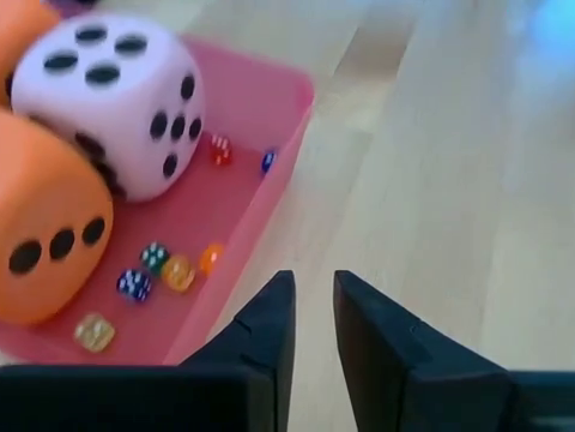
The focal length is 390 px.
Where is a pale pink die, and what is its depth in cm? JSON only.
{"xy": [108, 83], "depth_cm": 19.4}
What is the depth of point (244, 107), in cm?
25.1
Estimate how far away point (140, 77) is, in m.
0.199
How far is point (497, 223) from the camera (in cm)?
25.7
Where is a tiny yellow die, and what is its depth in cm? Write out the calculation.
Position in the image: (95, 331)
Edge pixels: (80, 321), (107, 343)
Size in the image = √((107 − 80)² + (343 − 321)²) = 35 px
Physical size ≈ 1.9 cm
Distance from the camera = focal length × physical size ÷ size in the image = 390 × 1.9 ÷ 35 = 21.2 cm
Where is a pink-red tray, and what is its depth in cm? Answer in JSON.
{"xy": [215, 208], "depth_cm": 25.5}
